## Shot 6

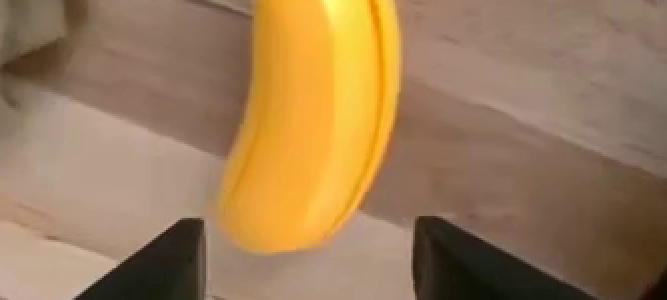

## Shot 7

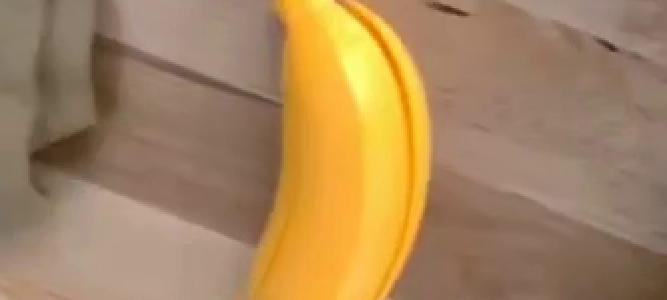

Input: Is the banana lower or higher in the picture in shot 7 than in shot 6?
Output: Lower
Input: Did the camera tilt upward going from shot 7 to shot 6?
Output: No
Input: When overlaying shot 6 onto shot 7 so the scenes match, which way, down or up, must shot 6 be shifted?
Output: Down
